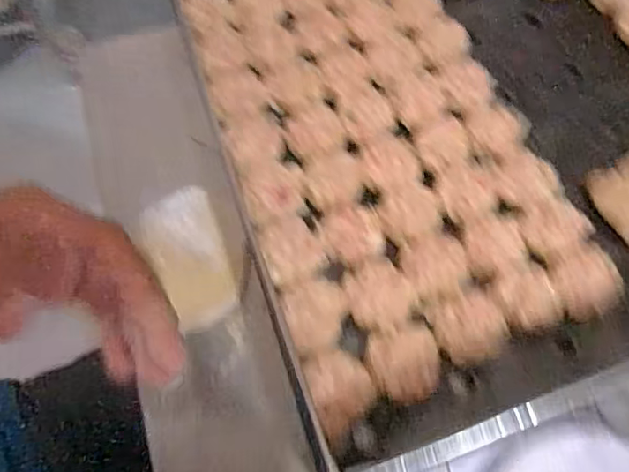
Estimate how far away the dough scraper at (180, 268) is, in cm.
36.4
